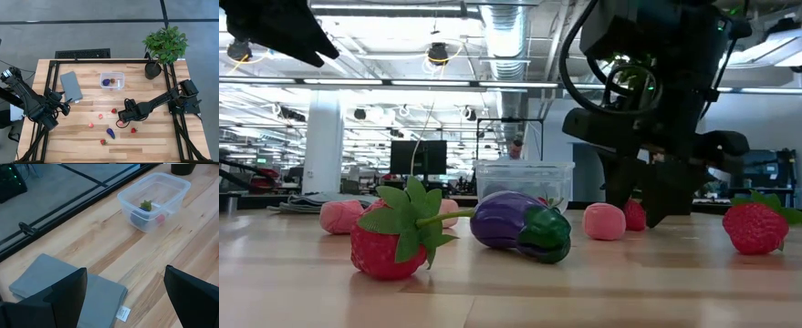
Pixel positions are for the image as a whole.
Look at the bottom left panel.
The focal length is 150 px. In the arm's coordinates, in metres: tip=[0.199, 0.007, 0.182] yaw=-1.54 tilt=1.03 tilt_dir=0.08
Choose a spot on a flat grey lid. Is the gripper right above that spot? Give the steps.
Flat grey lid: pixel (100, 297)
Going straight down, the gripper lands at: (126, 327)
Error right in the picture ~ -0.048 m
Error up in the picture ~ 0.053 m
Picture right, in the arm's axes = (cos(yaw), sin(yaw)) = (cos(-1.54), sin(-1.54)) = (0.031, -1.000)
Picture up, in the arm's axes = (-sin(yaw), cos(yaw)) = (1.000, 0.031)
Move = error right * picture right + error up * picture up = -0.048 * (0.031, -1.000) + 0.053 * (1.000, 0.031) = (0.052, 0.050) m
New position = tip + move = (0.199, 0.007) + (0.052, 0.050) = (0.251, 0.057) m
Length of the move = sqrt(0.052**2 + 0.050**2) = 0.072 m
Lined up (within 0.02 m)? 0.072 >= 0.02, so no
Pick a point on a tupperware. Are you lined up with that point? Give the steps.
Tupperware: pixel (155, 195)
Going straight down, the gripper lands at: (126, 327)
Error right in the picture ~ 0.117 m
Error up in the picture ~ 0.374 m
Picture right, in the arm's axes = (cos(yaw), sin(yaw)) = (cos(-1.54), sin(-1.54)) = (0.031, -1.000)
Picture up, in the arm's axes = (-sin(yaw), cos(yaw)) = (1.000, 0.031)
Move = error right * picture right + error up * picture up = 0.117 * (0.031, -1.000) + 0.374 * (1.000, 0.031) = (0.378, -0.105) m
New position = tip + move = (0.199, 0.007) + (0.378, -0.105) = (0.577, -0.098) m
Length of the move = sqrt(0.378**2 + (-0.105)**2) = 0.392 m
Lined up (within 0.02 m)? 0.392 >= 0.02, so no
